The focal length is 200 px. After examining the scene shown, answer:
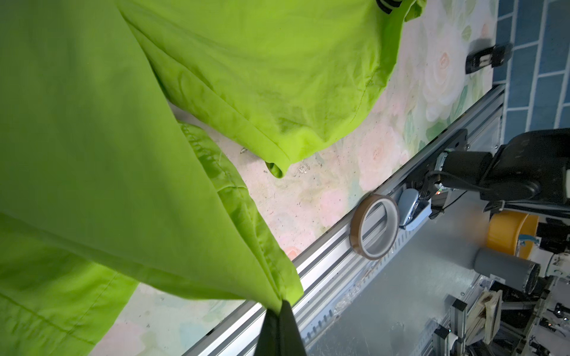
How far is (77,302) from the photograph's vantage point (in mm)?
141

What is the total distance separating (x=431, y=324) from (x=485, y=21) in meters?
0.656

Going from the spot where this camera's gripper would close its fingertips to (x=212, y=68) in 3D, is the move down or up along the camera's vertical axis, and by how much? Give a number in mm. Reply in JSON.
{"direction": "up", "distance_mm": 135}

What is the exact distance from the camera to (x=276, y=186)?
21.3 centimetres

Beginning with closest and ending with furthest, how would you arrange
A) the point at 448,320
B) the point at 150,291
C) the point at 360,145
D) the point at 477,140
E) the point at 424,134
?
the point at 150,291 < the point at 360,145 < the point at 424,134 < the point at 477,140 < the point at 448,320

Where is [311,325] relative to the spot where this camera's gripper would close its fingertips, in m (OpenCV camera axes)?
(0.049, 0.128, 0.193)

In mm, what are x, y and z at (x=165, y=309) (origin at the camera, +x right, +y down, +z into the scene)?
(-101, 98, 180)

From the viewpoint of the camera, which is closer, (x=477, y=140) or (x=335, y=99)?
(x=335, y=99)

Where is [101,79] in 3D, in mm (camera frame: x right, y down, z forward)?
(-105, -63, 119)

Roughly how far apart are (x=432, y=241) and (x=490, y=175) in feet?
0.633

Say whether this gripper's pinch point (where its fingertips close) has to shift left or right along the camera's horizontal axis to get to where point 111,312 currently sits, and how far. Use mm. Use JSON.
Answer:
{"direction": "left", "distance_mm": 128}

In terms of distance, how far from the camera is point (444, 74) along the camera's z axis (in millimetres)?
341

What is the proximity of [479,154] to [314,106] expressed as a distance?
308 millimetres

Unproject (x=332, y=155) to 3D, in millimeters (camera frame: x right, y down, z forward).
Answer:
(68, -42, 247)

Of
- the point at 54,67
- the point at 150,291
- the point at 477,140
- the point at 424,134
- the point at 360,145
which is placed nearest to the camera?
the point at 54,67

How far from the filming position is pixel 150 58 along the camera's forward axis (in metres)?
0.132

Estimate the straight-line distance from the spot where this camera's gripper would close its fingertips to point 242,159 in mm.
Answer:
126

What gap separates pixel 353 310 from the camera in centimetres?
33.5

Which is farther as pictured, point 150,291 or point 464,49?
point 464,49

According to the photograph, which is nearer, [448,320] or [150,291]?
[150,291]

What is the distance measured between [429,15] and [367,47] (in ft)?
0.509

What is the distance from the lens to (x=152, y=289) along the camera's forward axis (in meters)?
0.171

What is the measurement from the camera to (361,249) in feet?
0.946

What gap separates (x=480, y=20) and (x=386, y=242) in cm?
41.6

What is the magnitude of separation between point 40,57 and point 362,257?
14.91 inches

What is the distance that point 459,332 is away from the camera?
24.34 inches

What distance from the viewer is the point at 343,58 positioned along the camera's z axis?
21.8 cm
